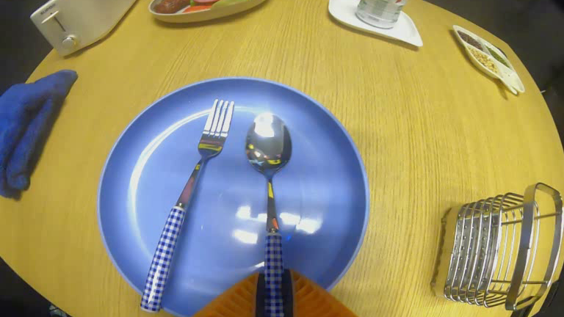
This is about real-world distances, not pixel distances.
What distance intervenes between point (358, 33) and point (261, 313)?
1.181ft

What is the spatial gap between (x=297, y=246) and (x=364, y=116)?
0.485ft

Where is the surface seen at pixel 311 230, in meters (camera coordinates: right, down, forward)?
(0.022, 0.060, 0.166)

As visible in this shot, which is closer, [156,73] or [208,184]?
[208,184]

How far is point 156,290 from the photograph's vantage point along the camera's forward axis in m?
0.117

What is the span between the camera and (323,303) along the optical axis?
9.1 cm

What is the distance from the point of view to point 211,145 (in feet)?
0.618

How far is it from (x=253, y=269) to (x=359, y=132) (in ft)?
0.522

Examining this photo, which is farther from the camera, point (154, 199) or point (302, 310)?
point (154, 199)

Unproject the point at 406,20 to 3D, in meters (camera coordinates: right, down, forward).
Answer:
(0.205, -0.269, 0.296)

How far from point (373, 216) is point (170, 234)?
0.508ft

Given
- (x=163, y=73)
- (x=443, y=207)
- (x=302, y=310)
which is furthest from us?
(x=163, y=73)

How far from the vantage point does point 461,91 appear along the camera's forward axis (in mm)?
251

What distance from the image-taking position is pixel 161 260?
0.131 meters

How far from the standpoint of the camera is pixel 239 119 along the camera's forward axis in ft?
0.662

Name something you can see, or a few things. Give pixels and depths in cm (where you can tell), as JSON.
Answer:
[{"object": "blue cloth", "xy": [20, 128]}, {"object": "wire cutlery holder", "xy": [501, 249]}, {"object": "spoon", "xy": [270, 197], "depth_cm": 17.3}, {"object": "white toaster", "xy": [87, 6]}, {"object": "fork", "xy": [189, 190], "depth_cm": 16.7}, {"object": "small snack dish", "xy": [489, 58]}]

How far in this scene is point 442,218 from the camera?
0.180 metres

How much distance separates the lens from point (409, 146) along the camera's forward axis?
208 mm
